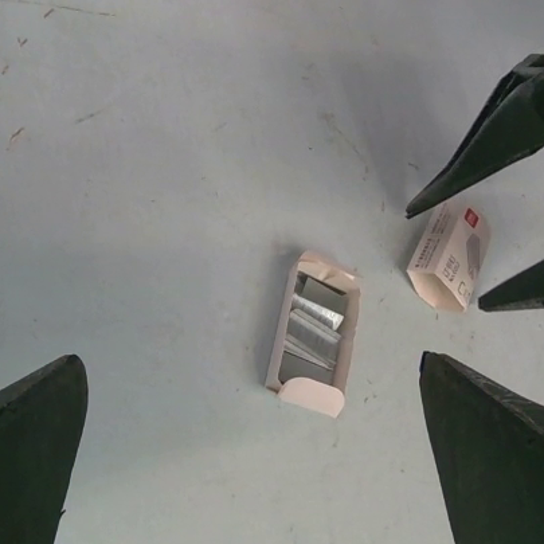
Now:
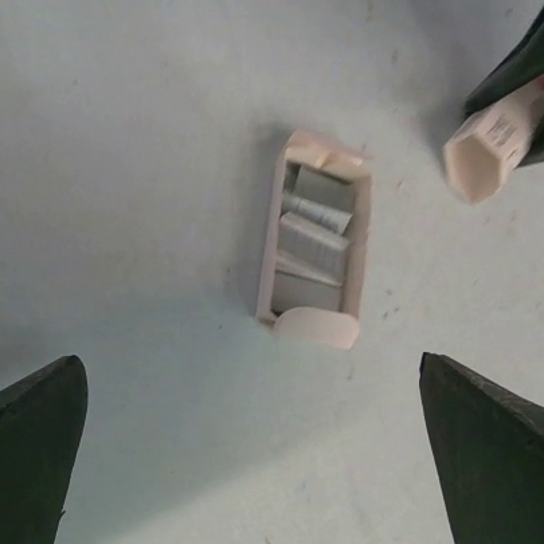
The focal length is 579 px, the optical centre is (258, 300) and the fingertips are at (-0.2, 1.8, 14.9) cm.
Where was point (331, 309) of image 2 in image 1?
[324, 383]
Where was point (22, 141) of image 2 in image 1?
[112, 236]
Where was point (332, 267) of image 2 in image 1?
[326, 354]
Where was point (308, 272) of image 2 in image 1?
[308, 356]
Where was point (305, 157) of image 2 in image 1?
[312, 271]
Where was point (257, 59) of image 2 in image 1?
[281, 198]
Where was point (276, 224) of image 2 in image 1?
[286, 316]
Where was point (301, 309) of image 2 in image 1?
[301, 379]
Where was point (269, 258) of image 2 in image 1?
[279, 340]
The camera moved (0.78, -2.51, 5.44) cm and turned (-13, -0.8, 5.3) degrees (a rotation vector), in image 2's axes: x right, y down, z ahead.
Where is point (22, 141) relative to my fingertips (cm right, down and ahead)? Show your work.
Same point in image 1: (112, 236)
Lens distortion: small
Corrected for the turn = (112, 236) rotated by (13, 0.8, -5.3) degrees = (102, 112)
Shift in x = 102 - 22 = 80 px
Pixels from centre = 102 - 258 = -156 px
Depth = (focal length · move right - pixels from centre · move ahead) / shift = (579 · 0.78 - (-156) · 5.44) / 80 = (451.62 - (-848.64)) / 80 = 1300.26 / 80 = 16.3 cm
Right of the camera = (x - centre x) · depth / focal length = (22 - 258) · 16.3 / 579 = -6.6 cm
Down from the camera = (y - centre y) · depth / focal length = (141 - 300) · 16.3 / 579 = -4.5 cm
From the fingertips = (right, down, depth) - fingertips = (-6.6, -4.5, 16.3) - (-0.2, 1.8, 14.9) = (-6.4, -6.3, 1.4) cm
Would closing now pinch that exact spot? no
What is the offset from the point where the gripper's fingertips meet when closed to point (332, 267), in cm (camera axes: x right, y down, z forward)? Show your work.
Same point in image 1: (326, 354)
Lens distortion: small
Corrected for the turn = (326, 354) rotated by (13, 0.8, -5.3) degrees = (333, 215)
Shift in y = 215 - 267 = -52 px
Pixels from centre = 215 - 300 = -85 px
Depth = (focal length · move down - pixels from centre · move ahead) / shift = (579 · (-2.51) - (-85) · 5.44) / (-52) = (-1453.29 - (-462.4)) / (-52) = -990.89 / (-52) = 19.1 cm
Right of the camera = (x - centre x) · depth / focal length = (332 - 258) · 19.1 / 579 = 2.4 cm
Down from the camera = (y - centre y) · depth / focal length = (267 - 300) · 19.1 / 579 = -1.1 cm
From the fingertips = (right, down, depth) - fingertips = (2.4, -1.1, 19.1) - (-0.2, 1.8, 14.9) = (2.6, -2.9, 4.2) cm
Would closing now pinch that exact spot? no
